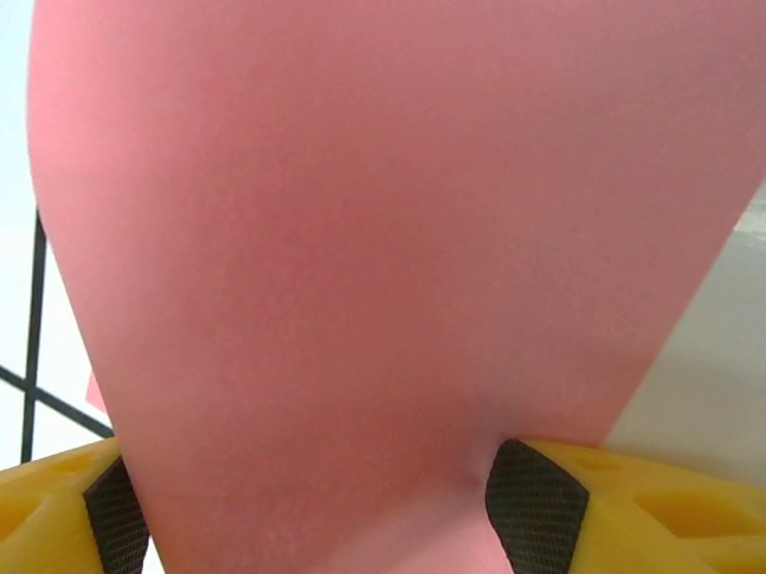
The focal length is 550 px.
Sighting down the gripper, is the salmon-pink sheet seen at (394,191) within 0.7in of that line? nope
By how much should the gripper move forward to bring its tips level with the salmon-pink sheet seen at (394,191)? roughly 0.9cm
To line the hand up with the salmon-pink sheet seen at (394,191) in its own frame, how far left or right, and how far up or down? 0.9cm to the right, 4.5cm up
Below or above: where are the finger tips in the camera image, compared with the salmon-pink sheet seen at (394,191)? below
